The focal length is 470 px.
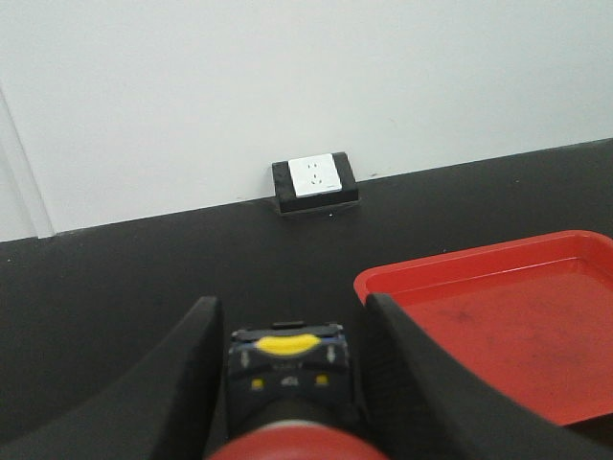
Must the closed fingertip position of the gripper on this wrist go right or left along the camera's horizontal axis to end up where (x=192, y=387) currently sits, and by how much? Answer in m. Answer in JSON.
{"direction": "left", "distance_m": 0.017}

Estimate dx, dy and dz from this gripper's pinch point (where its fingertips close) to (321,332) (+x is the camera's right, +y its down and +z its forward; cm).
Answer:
(0.6, 0.0, -0.6)

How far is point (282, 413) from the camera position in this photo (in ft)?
0.291

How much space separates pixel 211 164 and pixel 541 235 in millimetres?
569

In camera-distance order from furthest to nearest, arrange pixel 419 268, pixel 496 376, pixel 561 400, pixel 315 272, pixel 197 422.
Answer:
pixel 315 272 → pixel 419 268 → pixel 496 376 → pixel 561 400 → pixel 197 422

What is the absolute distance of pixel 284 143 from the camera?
35.66 inches

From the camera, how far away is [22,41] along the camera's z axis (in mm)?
767

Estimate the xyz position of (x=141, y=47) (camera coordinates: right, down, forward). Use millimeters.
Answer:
(-260, -270, 797)

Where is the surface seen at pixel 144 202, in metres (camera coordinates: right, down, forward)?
(-0.292, -0.012, 0.909)

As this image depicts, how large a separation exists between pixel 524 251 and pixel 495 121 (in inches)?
16.87

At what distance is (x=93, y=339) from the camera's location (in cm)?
58.8

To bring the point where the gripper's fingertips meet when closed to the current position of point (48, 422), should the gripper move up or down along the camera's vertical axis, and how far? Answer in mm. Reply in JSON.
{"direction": "down", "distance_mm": 183}

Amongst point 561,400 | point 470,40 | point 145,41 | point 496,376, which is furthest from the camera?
point 470,40

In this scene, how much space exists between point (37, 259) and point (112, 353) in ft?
1.125

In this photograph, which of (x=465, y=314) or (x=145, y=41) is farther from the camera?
(x=145, y=41)

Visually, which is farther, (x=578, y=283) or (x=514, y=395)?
(x=578, y=283)

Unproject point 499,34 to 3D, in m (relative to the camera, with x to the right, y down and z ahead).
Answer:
(0.376, -0.324, 0.883)

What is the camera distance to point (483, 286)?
23.27 inches

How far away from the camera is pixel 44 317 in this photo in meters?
0.643

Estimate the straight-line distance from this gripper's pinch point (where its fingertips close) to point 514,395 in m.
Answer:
0.398

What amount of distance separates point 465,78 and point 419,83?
0.091 metres

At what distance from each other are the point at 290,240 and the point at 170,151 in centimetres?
29.6

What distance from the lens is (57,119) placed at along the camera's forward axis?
2.704 ft

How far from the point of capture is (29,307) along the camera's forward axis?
674 mm

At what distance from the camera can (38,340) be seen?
59.8cm

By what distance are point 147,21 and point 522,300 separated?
693 mm

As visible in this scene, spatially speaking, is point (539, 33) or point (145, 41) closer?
point (145, 41)
